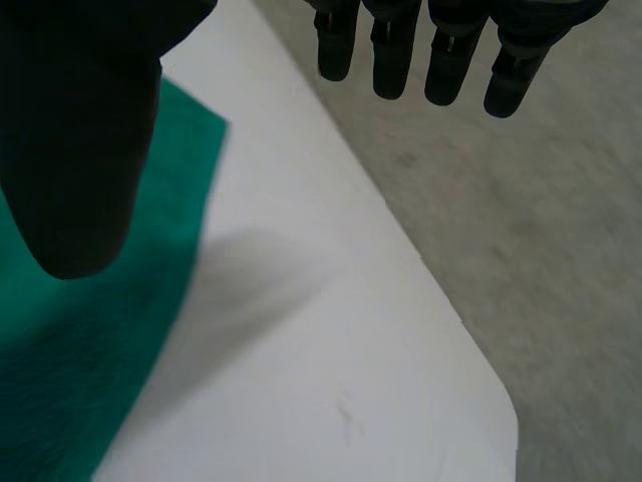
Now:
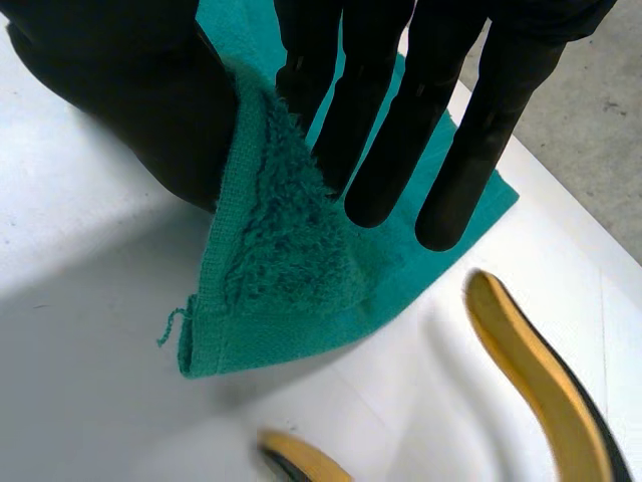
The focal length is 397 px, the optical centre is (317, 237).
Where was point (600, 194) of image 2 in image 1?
[483, 323]
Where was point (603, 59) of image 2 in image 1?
[494, 215]
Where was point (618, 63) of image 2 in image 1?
[504, 222]
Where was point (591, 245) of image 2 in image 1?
[462, 372]
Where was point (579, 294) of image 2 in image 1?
[430, 424]
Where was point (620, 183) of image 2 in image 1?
[498, 318]
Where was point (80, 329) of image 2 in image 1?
out of view
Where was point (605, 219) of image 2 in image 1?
[485, 346]
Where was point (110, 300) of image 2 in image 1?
out of view
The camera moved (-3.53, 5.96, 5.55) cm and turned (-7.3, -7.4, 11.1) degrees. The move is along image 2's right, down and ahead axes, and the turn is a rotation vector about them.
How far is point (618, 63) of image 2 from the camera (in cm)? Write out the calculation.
In image 1: (504, 222)
Lens distortion: small
With the camera's turn undone = (504, 222) rotated by (7.3, 7.4, -11.1) degrees = (563, 123)
Parallax in y = 123 - 63 = 60 px
Pixels from centre = 123 - 237 = -114 px
Depth = (focal length * move down - pixels from centre * move ahead) / parallax = (397 * 5.96 - (-114) * 5.55) / 60 = (2366.12 - (-632.7)) / 60 = 2998.82 / 60 = 50.0 cm
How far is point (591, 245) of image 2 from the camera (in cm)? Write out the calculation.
In image 1: (462, 372)
Lens distortion: small
With the camera's turn undone = (462, 372) rotated by (7.3, 7.4, -11.1) degrees = (537, 288)
Parallax in x = 537 - 591 = -54 px
Pixels from centre = 537 - 317 = 220 px
Depth = (focal length * move right - pixels from centre * move ahead) / parallax = (397 * (-3.53) - 220 * 5.55) / (-54) = (-1401.41 - 1221) / (-54) = -2622.41 / (-54) = 48.6 cm
